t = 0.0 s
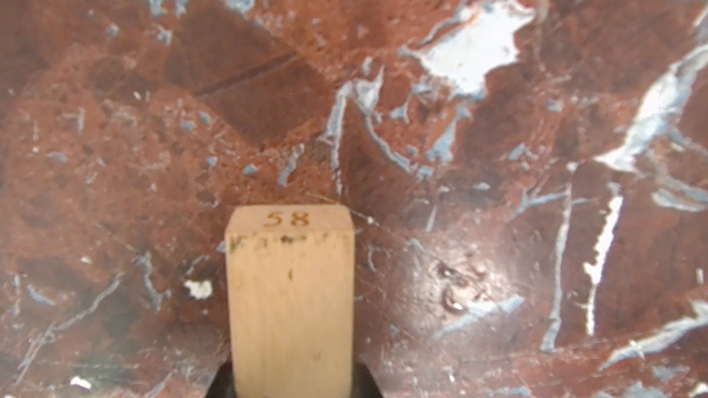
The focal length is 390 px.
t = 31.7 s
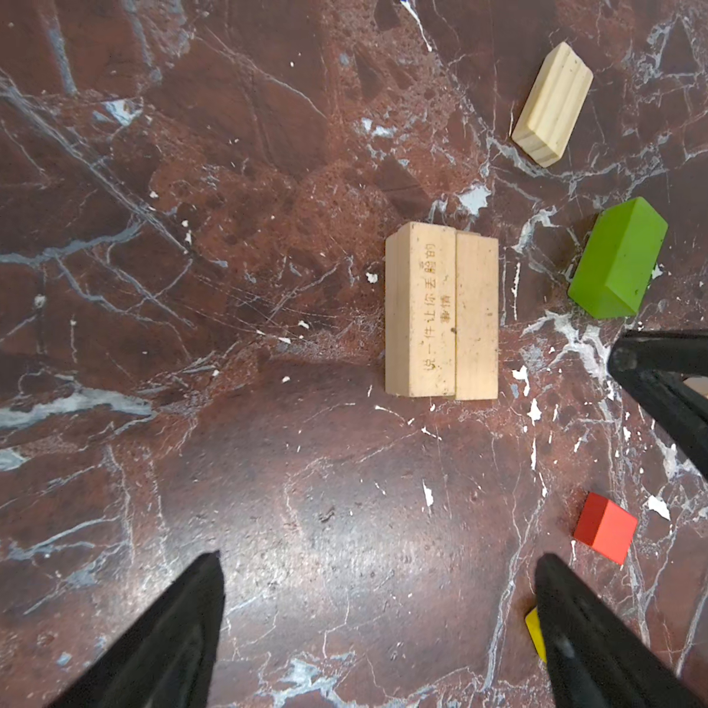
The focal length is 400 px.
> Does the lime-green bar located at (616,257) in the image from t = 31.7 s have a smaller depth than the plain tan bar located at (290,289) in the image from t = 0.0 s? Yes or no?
no
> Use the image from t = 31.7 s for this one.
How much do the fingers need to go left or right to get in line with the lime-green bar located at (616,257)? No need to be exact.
right: 14 cm
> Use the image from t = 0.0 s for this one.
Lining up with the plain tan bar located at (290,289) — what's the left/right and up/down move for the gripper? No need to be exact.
left: 0 cm and up: 3 cm
